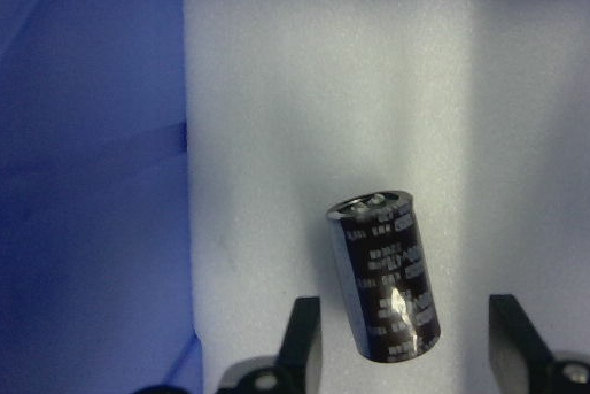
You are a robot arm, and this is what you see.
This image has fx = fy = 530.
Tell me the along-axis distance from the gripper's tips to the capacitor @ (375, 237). 15 millimeters
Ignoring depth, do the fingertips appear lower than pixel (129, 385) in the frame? nope
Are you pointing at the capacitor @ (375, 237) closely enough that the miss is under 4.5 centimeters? yep
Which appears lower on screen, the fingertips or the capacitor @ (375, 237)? the fingertips
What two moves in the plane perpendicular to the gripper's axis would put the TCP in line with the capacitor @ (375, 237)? left by 8 millimeters; up by 22 millimeters
